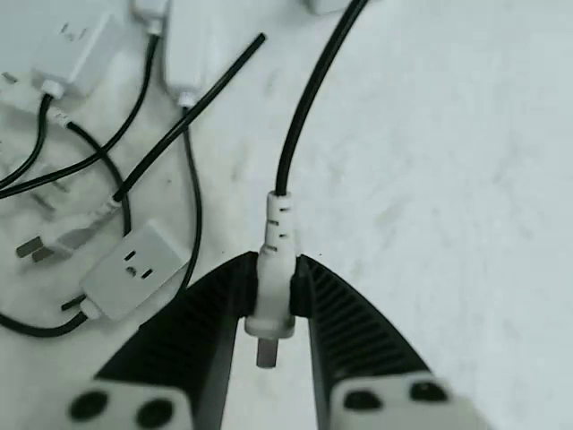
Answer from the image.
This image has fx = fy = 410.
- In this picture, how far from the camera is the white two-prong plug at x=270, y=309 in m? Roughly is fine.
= 0.13
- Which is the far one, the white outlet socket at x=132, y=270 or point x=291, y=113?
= point x=291, y=113
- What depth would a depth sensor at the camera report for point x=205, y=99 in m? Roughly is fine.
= 0.23
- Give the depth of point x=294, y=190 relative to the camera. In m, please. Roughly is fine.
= 0.23
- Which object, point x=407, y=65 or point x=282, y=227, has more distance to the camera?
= point x=407, y=65
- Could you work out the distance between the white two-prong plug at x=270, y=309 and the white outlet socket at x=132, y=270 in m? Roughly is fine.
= 0.10
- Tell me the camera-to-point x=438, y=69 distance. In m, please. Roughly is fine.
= 0.24
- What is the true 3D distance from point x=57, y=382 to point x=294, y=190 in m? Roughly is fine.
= 0.16
